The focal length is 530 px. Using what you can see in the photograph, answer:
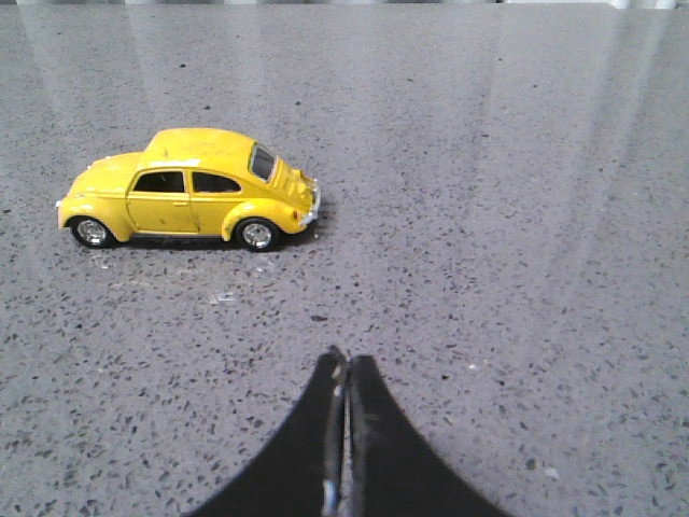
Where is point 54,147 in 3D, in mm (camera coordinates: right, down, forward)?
(-171, -58, 309)

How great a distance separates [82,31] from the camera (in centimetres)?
50.5

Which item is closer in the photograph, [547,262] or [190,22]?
[547,262]

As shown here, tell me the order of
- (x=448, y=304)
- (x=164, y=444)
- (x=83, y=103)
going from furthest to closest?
(x=83, y=103) > (x=448, y=304) > (x=164, y=444)

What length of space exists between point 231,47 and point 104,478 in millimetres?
398

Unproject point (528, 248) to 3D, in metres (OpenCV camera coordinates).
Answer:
(0.078, 0.000, 0.231)

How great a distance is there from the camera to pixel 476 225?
0.24 metres

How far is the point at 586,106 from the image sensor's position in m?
0.36

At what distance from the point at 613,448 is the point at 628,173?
176 millimetres

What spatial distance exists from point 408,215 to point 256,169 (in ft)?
0.25

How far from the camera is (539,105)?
14.12 inches

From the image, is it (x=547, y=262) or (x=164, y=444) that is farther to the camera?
(x=547, y=262)

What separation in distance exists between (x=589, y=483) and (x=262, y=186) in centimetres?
15.3

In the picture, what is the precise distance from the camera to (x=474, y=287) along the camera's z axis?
0.21 m

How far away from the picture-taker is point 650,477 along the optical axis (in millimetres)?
146

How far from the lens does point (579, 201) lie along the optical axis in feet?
0.85

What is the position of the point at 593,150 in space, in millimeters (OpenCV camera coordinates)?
(140, -55, 304)

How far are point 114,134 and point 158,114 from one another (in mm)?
35

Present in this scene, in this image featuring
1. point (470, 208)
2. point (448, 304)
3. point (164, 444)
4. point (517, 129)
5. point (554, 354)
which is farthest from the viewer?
point (517, 129)

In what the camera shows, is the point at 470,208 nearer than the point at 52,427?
No

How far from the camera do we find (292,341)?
187 mm

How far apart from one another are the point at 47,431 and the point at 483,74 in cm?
36.5

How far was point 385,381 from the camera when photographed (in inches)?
6.79
